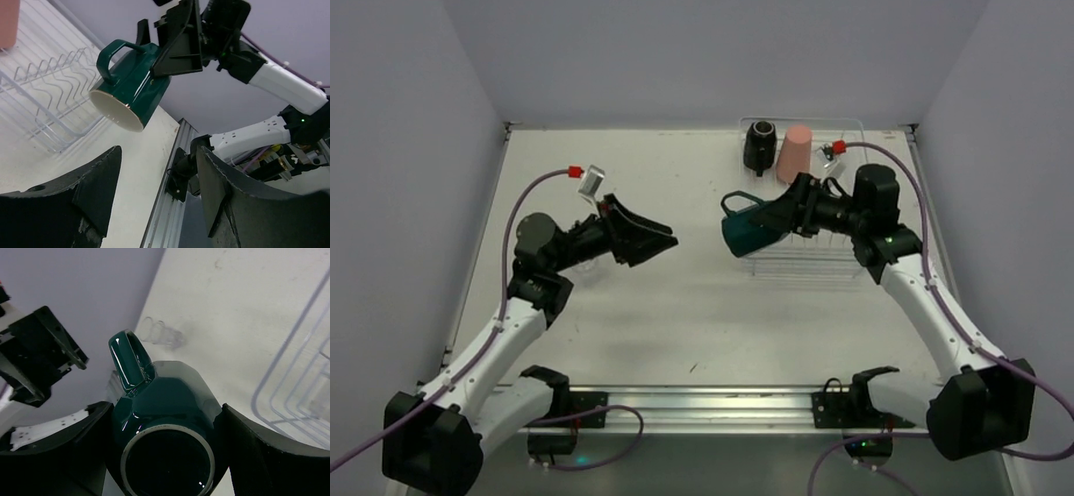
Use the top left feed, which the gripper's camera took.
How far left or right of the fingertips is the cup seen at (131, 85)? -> 1.4 inches to the left, approximately.
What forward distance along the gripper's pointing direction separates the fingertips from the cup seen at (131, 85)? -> 4.7 inches forward.
